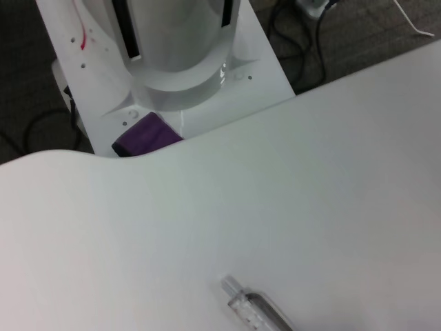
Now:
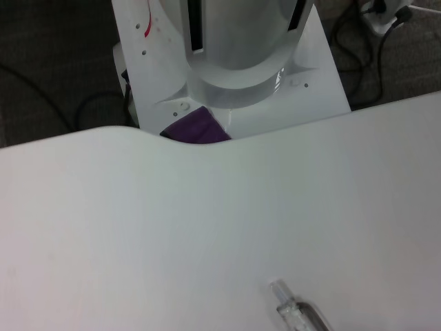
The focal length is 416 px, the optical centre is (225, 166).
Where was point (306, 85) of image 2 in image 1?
[250, 78]
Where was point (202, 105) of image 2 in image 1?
[151, 111]
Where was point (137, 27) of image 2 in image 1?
[72, 40]
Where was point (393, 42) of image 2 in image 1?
[329, 23]
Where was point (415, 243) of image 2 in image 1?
[349, 219]
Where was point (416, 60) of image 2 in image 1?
[353, 38]
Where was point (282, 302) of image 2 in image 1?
[232, 296]
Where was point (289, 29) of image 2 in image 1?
[223, 25]
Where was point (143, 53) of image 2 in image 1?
[82, 66]
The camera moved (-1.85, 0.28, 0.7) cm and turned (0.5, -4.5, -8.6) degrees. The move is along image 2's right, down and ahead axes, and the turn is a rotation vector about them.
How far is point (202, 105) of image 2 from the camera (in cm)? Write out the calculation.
Same point in image 1: (151, 111)
Lens distortion: small
Without the rotation = (151, 111) rotated by (-0.5, 4.5, 8.6) degrees = (193, 107)
Shift in x = 193 - 202 = -9 px, too small to triangulate
Depth ≈ 77.3 cm
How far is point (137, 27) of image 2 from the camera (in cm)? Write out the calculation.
Same point in image 1: (72, 40)
Lens distortion: small
Without the rotation = (72, 40) rotated by (-0.5, 4.5, 8.6) degrees = (128, 28)
Shift in x = 128 - 137 = -9 px, too small to triangulate
Depth ≈ 80.8 cm
